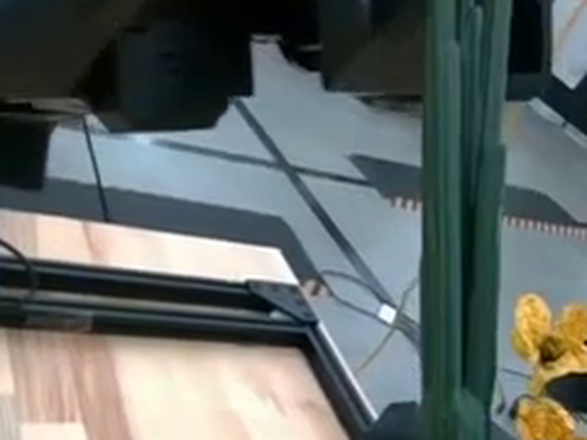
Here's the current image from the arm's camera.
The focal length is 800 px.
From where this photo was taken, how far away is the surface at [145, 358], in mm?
About 683 mm.

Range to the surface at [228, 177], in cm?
About 355.5 cm.

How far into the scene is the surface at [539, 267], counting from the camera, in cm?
About 392.7 cm.

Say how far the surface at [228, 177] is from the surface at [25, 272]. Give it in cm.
About 286.1 cm.

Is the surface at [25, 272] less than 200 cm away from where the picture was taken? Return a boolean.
True

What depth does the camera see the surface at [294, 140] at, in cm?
About 430.4 cm.

